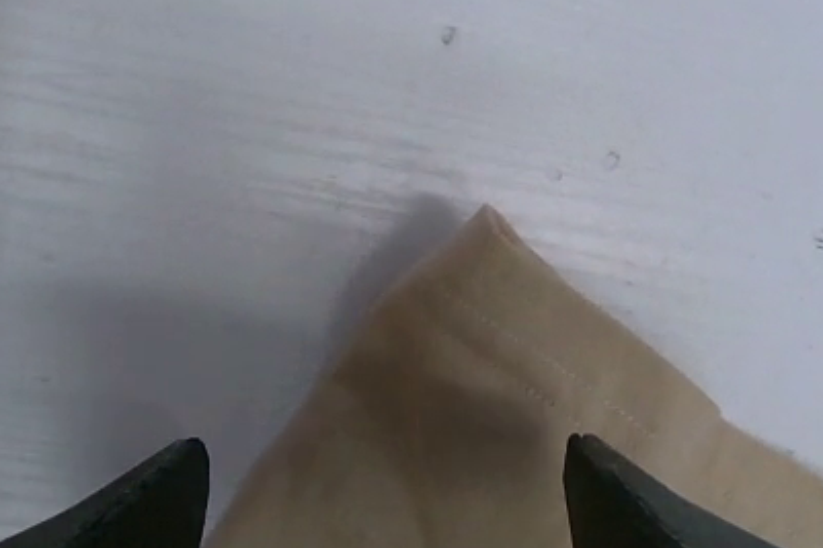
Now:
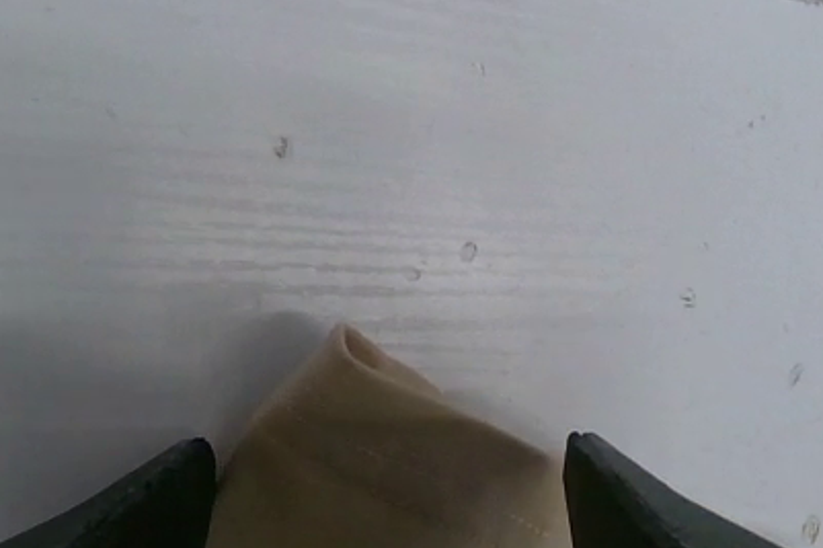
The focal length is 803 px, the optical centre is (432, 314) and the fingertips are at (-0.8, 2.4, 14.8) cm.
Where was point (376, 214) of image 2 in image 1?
[527, 112]
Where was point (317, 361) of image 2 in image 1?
[459, 237]
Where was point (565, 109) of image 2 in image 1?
[724, 32]
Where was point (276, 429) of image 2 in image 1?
[414, 294]
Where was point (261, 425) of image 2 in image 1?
[400, 291]
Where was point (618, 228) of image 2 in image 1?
[761, 159]
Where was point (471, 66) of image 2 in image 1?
out of view
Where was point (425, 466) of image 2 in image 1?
[549, 352]
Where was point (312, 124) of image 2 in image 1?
[480, 17]
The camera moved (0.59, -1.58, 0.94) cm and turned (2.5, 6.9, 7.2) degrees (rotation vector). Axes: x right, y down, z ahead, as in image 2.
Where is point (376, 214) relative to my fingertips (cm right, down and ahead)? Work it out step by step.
Match in image 1: (527, 112)
Lens distortion: small
Corrected for the turn = (527, 112) rotated by (-2.5, -6.9, -7.2) degrees = (406, 146)
Shift in y = 146 - 214 = -68 px
Pixels from centre = 146 - 314 = -168 px
Depth = (focal length * move down - pixels from centre * move ahead) / shift = (803 * (-1.58) - (-168) * 0.94) / (-68) = (-1268.74 - (-157.92)) / (-68) = -1110.82 / (-68) = 16.3 cm
Right of the camera = (x - centre x) * depth / focal length = (376 - 432) * 16.3 / 803 = -1.1 cm
Down from the camera = (y - centre y) * depth / focal length = (214 - 314) * 16.3 / 803 = -2.0 cm
From the fingertips = (right, down, depth) - fingertips = (-1.1, -2.0, 16.3) - (-0.8, 2.4, 14.8) = (-0.3, -4.4, 1.5) cm
Between the fingers? no
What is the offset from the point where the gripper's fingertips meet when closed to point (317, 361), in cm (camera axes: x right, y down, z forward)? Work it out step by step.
Match in image 1: (459, 237)
Lens distortion: small
Corrected for the turn = (459, 237) rotated by (-2.5, -6.9, -7.2) degrees = (355, 275)
Shift in y = 275 - 361 = -86 px
Pixels from centre = 275 - 314 = -39 px
Depth = (focal length * move down - pixels from centre * move ahead) / shift = (803 * (-1.58) - (-39) * 0.94) / (-86) = (-1268.74 - (-36.66)) / (-86) = -1232.08 / (-86) = 14.3 cm
Right of the camera = (x - centre x) * depth / focal length = (317 - 432) * 14.3 / 803 = -2.0 cm
Down from the camera = (y - centre y) * depth / focal length = (361 - 314) * 14.3 / 803 = 0.8 cm
From the fingertips = (right, down, depth) - fingertips = (-2.0, 0.8, 14.3) - (-0.8, 2.4, 14.8) = (-1.2, -1.6, -0.5) cm
Between the fingers? maybe
